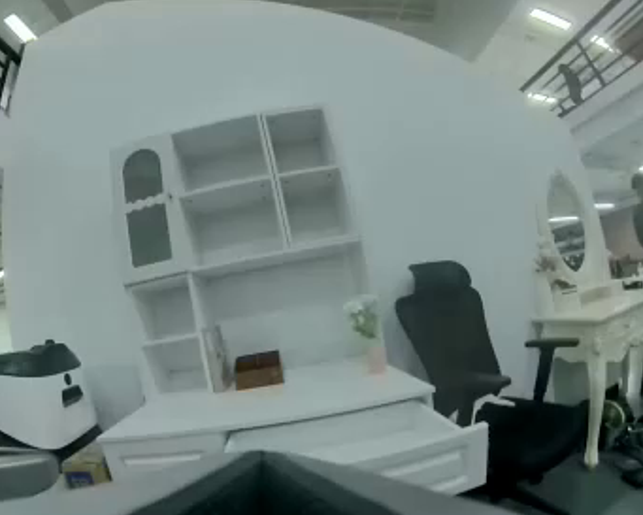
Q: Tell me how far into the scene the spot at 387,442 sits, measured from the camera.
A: 66.8cm.
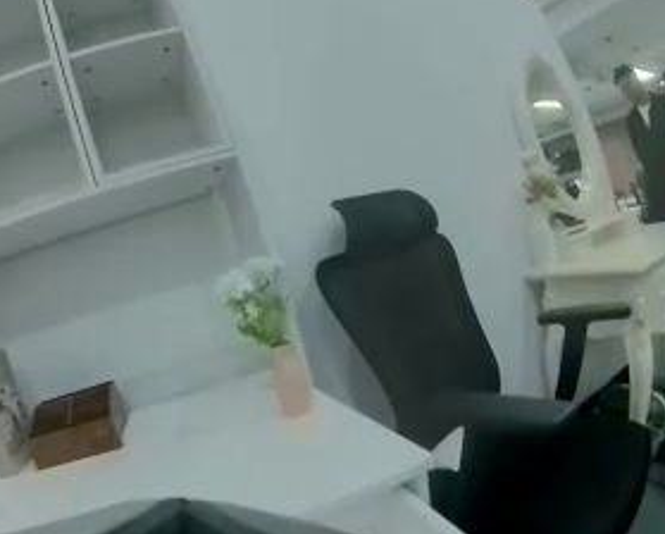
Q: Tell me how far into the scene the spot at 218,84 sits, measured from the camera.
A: 91.5cm.
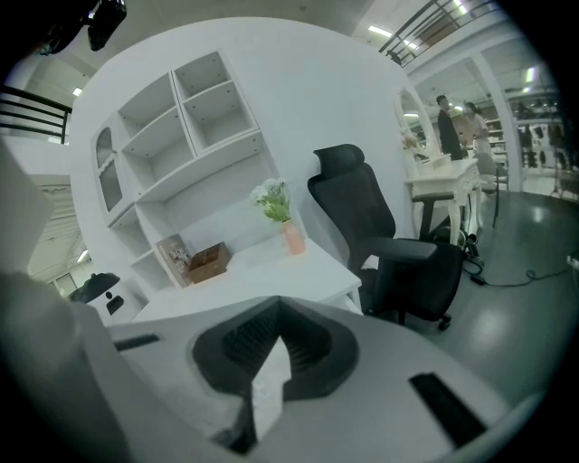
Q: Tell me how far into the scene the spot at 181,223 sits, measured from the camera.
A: 71.1cm.
